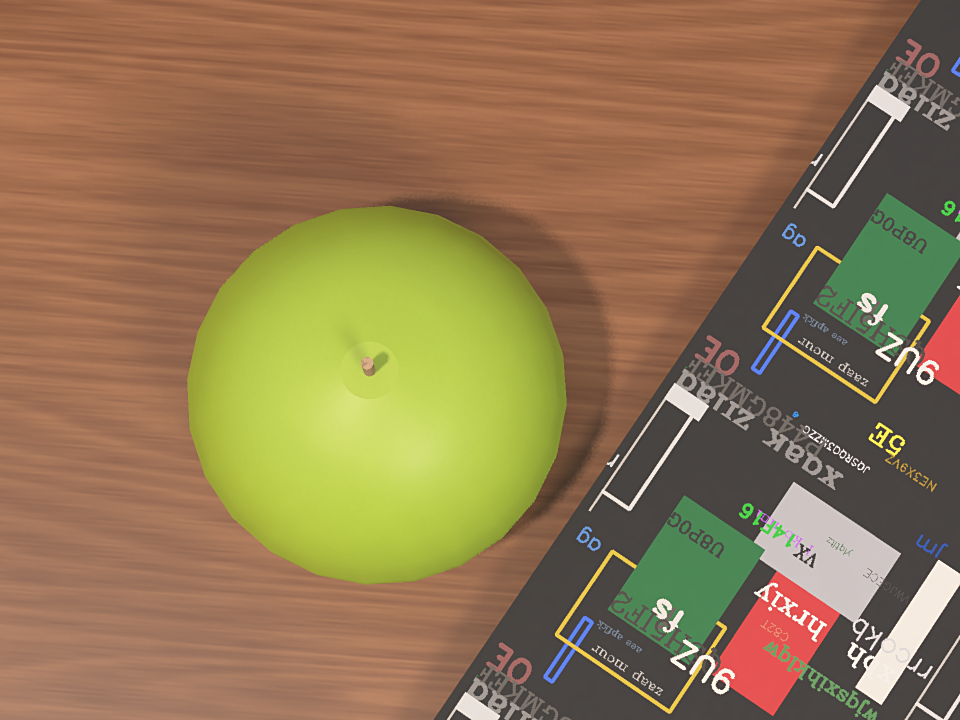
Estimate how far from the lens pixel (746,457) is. It's 55.7 cm away.
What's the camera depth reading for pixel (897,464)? 55.7 cm, roughly.
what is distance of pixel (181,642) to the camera Somewhere near 56.2 cm.
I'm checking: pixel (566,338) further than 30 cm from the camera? yes
